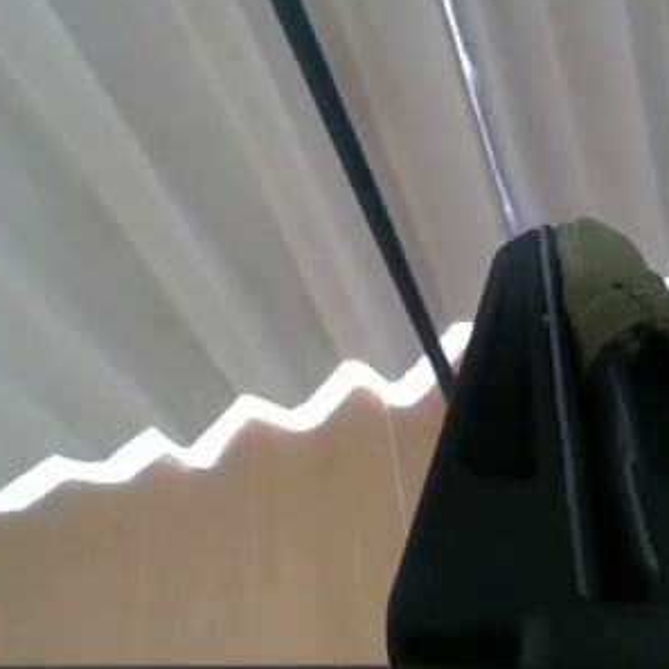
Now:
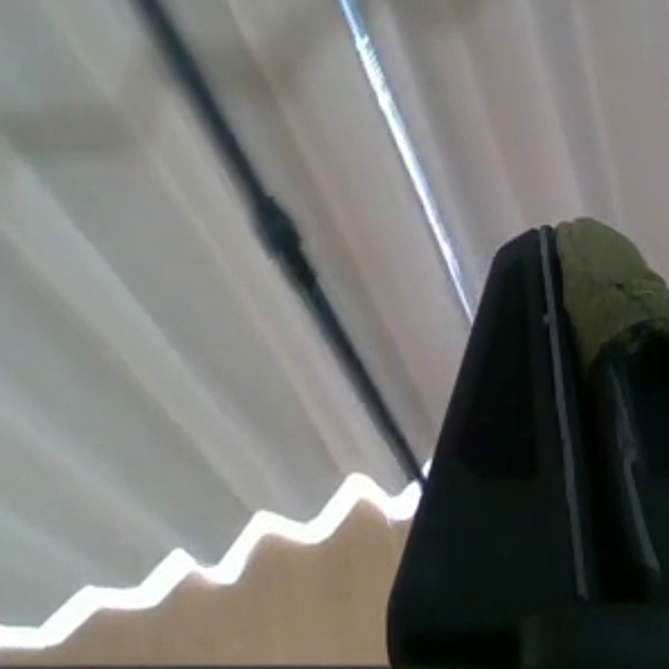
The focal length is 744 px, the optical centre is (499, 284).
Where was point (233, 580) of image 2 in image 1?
[209, 463]
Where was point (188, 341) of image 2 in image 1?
[159, 151]
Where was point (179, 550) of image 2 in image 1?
[154, 429]
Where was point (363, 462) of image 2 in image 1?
[364, 346]
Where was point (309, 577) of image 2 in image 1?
[295, 467]
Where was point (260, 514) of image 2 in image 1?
[244, 397]
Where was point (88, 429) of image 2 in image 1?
[48, 257]
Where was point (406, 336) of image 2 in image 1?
[413, 180]
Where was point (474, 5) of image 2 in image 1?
out of view
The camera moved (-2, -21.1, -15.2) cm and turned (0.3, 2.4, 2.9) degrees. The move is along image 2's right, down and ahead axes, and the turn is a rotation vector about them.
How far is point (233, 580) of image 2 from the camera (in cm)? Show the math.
In image 1: (209, 463)
Lens distortion: small
Corrected for the turn = (209, 463) rotated by (-0.3, -2.4, -2.9) degrees = (182, 486)
Parallax in y = 486 - 580 = -94 px
Pixels from centre = 486 - 284 = 202 px
Depth = (focal length * move down - pixels from centre * move ahead) / parallax = (744 * (-21.1) - 202 * (-15.2)) / (-94) = (-15698.4 - (-3070.4)) / (-94) = -12628 / (-94) = 134.3 cm
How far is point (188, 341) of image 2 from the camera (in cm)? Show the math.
In image 1: (159, 151)
Lens distortion: small
Corrected for the turn = (159, 151) rotated by (-0.3, -2.4, -2.9) degrees = (115, 171)
Parallax in y = 171 - 341 = -170 px
Pixels from centre = 171 - 284 = -113 px
Depth = (focal length * move down - pixels from centre * move ahead) / parallax = (744 * (-21.1) - (-113) * (-15.2)) / (-170) = (-15698.4 - 1717.6) / (-170) = -17416 / (-170) = 102.4 cm
